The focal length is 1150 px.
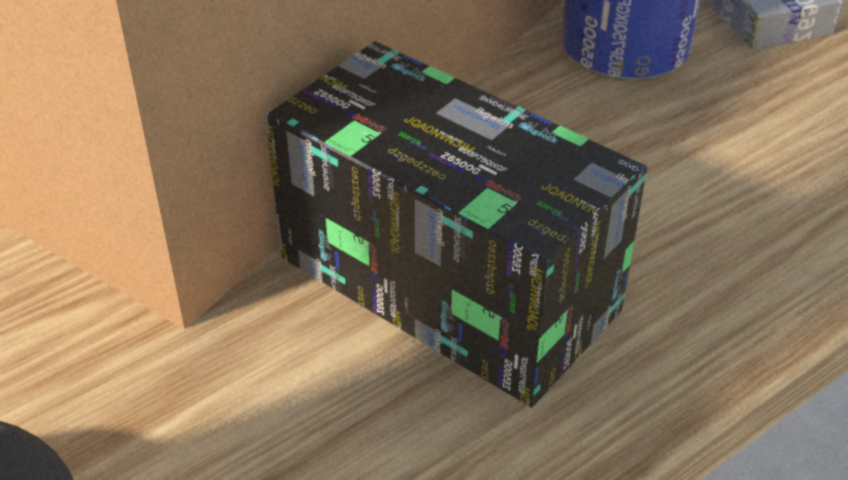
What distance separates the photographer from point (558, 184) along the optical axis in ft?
1.303

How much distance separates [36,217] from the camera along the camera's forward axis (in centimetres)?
47.1

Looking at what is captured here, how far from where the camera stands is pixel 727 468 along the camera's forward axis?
1515 mm

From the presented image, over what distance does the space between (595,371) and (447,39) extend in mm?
183

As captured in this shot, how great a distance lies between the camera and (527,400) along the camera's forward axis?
42.0cm

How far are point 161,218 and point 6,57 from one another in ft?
0.261

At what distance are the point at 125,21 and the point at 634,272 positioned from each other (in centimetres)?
23.0

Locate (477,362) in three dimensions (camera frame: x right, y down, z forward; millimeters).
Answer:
(20, 46, 427)

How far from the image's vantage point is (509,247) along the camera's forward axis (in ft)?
1.239

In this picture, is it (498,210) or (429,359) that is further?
(429,359)

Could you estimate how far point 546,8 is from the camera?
0.613 metres

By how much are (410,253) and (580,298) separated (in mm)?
63

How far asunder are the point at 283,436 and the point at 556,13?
1.006 ft

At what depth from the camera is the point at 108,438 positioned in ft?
1.349

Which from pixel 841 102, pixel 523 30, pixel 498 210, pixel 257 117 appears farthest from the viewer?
pixel 523 30

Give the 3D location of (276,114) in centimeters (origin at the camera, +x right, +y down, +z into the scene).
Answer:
(-5.5, -4.7, 42.6)

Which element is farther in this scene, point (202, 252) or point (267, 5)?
point (202, 252)

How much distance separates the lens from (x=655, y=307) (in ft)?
1.506

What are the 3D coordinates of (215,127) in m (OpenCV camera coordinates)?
(-0.075, -0.041, 0.414)

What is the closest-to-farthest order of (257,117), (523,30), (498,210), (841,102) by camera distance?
(498,210) → (257,117) → (841,102) → (523,30)

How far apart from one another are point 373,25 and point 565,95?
12.7cm

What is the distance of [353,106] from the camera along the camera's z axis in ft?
1.409
